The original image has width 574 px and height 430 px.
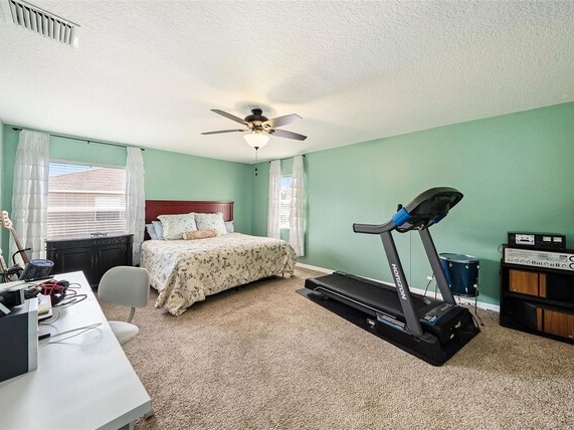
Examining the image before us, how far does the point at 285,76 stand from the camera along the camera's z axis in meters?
2.01

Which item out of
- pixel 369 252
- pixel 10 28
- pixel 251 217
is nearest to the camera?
pixel 10 28

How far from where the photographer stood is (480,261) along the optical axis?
9.14 ft

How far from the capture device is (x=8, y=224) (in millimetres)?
2726

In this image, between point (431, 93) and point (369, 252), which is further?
point (369, 252)

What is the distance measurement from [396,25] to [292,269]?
3466mm

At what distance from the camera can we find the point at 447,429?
1302 mm

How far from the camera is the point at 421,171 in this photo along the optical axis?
3255 mm

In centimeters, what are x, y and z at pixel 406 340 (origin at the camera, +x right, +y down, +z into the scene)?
(105, 110, 201)

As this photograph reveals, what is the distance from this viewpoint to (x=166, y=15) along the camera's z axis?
1.43 m

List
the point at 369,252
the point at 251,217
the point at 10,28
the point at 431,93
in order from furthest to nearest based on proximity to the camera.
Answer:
the point at 251,217 → the point at 369,252 → the point at 431,93 → the point at 10,28

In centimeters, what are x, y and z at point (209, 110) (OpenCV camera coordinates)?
(-86, -118, 273)

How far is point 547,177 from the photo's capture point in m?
2.40

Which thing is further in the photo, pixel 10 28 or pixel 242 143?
pixel 242 143

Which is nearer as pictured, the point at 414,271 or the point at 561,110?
the point at 561,110

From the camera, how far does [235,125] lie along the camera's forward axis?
3.30 m

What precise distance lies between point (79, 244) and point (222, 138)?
2.55 meters

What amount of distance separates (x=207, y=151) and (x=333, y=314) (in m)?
3.76

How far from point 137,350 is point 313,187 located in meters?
3.58

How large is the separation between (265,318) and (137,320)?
53.8 inches

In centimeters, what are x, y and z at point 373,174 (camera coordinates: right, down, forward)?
(142, -66, 379)

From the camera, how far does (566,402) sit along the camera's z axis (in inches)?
56.1

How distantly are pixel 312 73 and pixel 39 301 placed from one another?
2.33 m
